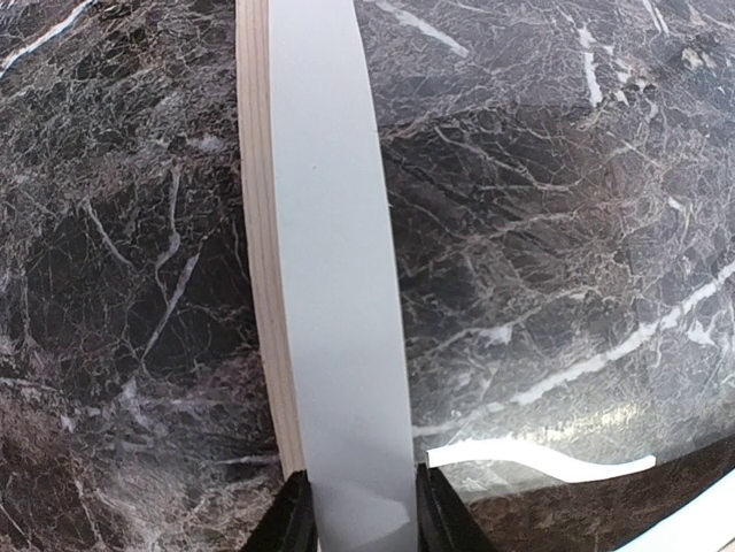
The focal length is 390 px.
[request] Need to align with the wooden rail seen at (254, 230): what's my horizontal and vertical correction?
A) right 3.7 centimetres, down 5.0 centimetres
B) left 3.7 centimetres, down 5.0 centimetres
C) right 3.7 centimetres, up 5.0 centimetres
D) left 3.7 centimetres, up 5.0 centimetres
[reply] D
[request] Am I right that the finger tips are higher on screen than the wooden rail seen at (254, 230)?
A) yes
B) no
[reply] B
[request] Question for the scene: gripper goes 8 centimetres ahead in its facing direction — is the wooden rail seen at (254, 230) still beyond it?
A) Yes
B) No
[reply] B
